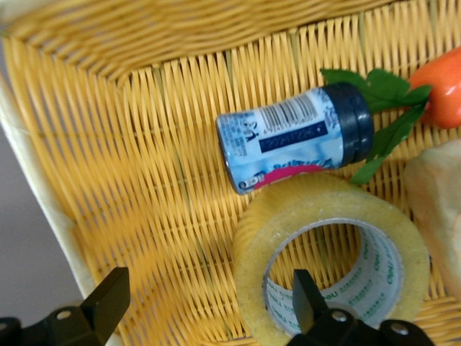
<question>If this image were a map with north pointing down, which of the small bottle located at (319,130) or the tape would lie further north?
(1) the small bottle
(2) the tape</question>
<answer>2</answer>
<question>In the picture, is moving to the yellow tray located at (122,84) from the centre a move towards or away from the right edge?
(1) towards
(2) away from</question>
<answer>2</answer>
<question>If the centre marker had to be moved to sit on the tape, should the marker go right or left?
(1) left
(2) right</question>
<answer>2</answer>
